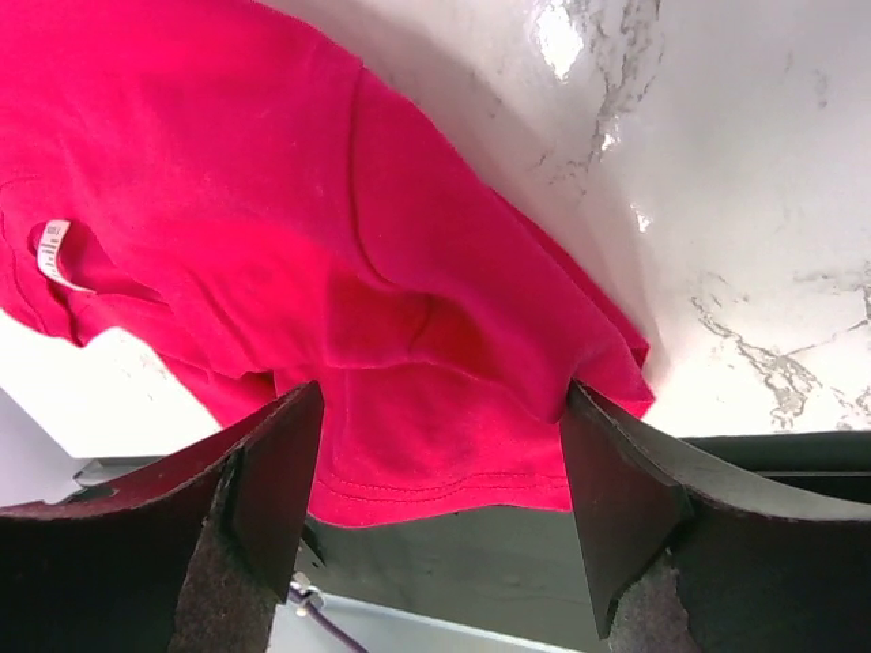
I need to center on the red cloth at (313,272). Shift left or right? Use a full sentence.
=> With respect to the fingers, the red cloth at (313,272) is located on the left.
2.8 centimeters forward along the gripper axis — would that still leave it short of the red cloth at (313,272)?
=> Yes
